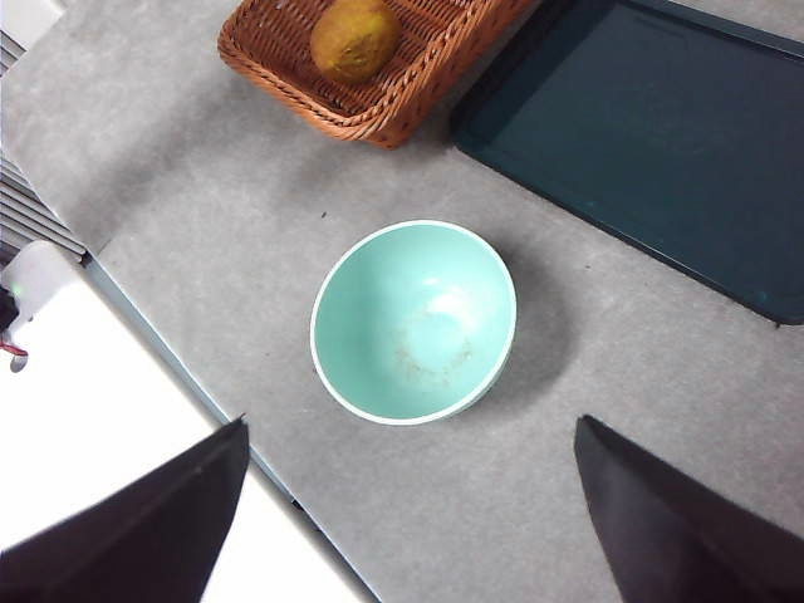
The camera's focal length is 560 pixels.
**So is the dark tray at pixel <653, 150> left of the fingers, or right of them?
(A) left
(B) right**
(B)

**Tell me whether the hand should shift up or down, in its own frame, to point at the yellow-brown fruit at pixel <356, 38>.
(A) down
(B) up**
(B)

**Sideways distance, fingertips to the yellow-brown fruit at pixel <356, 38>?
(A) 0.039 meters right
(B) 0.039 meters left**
(B)

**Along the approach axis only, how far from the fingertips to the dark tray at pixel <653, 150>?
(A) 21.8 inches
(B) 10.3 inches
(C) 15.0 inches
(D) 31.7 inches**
(B)

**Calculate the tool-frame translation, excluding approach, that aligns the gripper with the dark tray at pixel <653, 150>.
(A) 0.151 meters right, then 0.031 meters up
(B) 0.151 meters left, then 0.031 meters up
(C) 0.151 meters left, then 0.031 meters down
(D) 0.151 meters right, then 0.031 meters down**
(A)

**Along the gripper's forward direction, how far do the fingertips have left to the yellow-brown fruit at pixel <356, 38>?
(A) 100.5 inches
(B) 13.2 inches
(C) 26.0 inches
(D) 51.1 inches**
(B)

